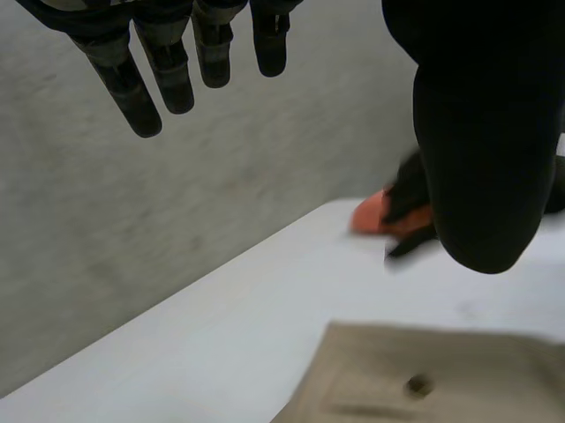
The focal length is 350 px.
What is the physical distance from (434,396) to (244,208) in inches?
23.27

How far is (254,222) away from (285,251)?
5.53 inches

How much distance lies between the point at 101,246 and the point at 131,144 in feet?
0.621

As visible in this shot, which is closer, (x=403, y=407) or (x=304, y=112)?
(x=403, y=407)

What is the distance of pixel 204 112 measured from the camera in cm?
73.5

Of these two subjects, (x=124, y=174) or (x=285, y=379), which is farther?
(x=124, y=174)

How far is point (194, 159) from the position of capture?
719 millimetres

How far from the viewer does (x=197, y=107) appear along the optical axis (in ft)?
2.372

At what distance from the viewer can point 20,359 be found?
20.41 inches

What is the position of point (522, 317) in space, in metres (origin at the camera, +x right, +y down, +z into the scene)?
(0.245, 0.106, 0.352)

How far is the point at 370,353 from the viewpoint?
1.169ft

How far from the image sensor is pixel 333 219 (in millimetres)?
835

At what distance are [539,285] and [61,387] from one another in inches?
24.79

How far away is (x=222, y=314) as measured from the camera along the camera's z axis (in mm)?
541

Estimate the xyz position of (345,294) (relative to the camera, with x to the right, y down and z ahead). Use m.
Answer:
(0.088, 0.114, 0.492)

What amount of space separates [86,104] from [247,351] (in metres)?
0.481

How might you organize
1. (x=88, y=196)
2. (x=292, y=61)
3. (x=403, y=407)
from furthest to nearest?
1. (x=292, y=61)
2. (x=88, y=196)
3. (x=403, y=407)

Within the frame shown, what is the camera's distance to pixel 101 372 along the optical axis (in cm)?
48.5

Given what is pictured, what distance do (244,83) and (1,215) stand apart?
54.3cm

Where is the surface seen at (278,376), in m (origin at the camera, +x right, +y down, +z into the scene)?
(-0.005, 0.175, 0.370)

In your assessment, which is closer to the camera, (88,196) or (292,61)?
(88,196)

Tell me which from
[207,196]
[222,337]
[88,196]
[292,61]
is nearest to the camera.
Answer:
[222,337]

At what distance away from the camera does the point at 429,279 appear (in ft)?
1.530
